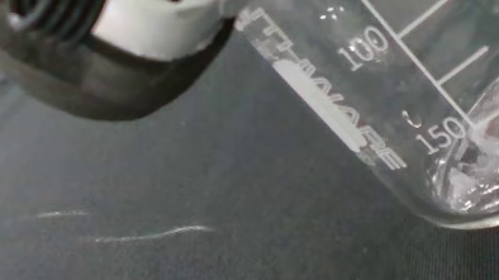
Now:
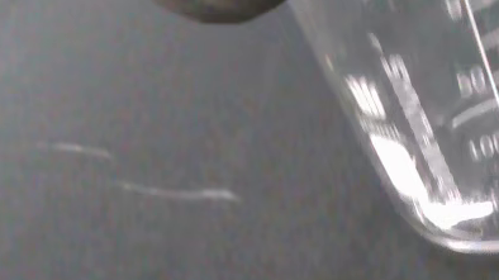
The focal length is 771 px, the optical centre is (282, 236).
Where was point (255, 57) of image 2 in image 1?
[241, 93]
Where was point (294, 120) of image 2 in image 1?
[276, 141]
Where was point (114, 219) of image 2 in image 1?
[79, 274]
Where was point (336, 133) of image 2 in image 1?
[320, 143]
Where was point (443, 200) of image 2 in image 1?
moved
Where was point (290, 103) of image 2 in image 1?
[273, 125]
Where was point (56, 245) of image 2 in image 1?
out of view
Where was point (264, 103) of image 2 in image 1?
[246, 131]
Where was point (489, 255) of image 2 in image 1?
out of view
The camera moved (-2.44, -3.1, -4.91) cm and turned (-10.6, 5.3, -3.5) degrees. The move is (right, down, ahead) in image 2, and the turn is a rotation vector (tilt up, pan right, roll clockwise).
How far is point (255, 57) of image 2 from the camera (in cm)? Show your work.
In image 1: (241, 93)
Lens distortion: small
Corrected for the turn = (241, 93) rotated by (10.6, -5.3, 3.5) degrees = (178, -68)
Parallax in y = -68 - 57 = -125 px
Pixels from centre = -68 - 236 = -304 px
Depth = (focal length · move down - pixels from centre · move ahead) / parallax = (771 · (-3.1) - (-304) · (-4.91)) / (-125) = (-2390.1 - 1492.64) / (-125) = -3882.74 / (-125) = 31.1 cm
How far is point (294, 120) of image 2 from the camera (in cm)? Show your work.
In image 1: (276, 141)
Lens distortion: small
Corrected for the turn = (276, 141) rotated by (10.6, -5.3, 3.5) degrees = (213, -12)
Parallax in y = -12 - 120 = -132 px
Pixels from centre = -12 - 236 = -248 px
Depth = (focal length · move down - pixels from centre · move ahead) / parallax = (771 · (-3.1) - (-248) · (-4.91)) / (-132) = (-2390.1 - 1217.68) / (-132) = -3607.78 / (-132) = 27.3 cm
